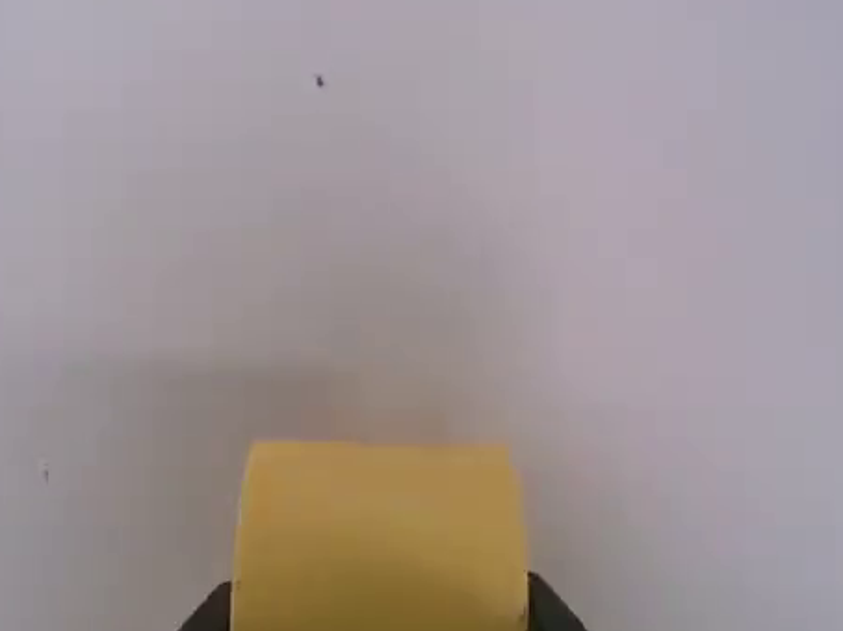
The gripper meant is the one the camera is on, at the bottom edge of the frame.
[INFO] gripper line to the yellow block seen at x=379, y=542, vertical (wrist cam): 18 mm up.
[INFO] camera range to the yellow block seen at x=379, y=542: 81 mm.
